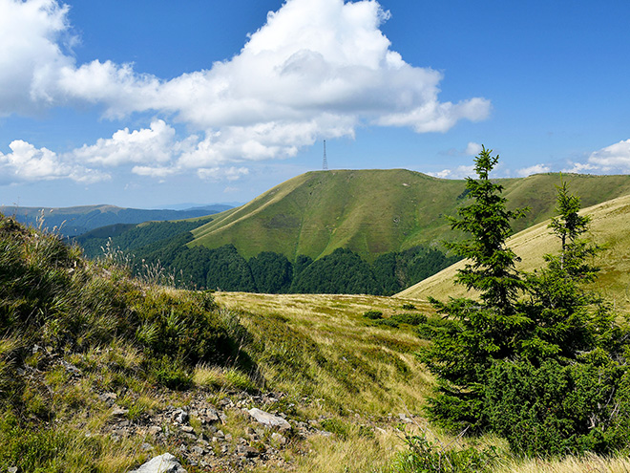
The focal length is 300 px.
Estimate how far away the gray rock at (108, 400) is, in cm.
542.0
